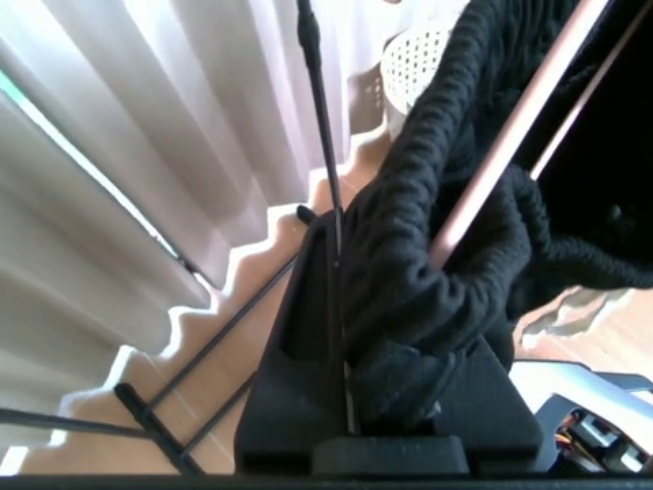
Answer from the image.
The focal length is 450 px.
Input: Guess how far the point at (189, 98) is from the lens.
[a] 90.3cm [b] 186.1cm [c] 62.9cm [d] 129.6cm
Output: [a]
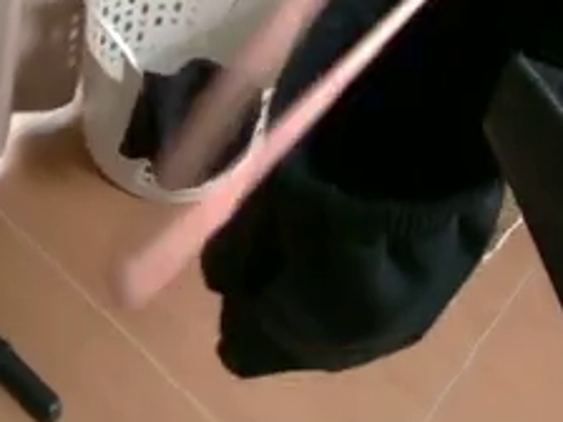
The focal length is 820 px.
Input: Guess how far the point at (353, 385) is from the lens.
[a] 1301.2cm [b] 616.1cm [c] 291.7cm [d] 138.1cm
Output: [d]
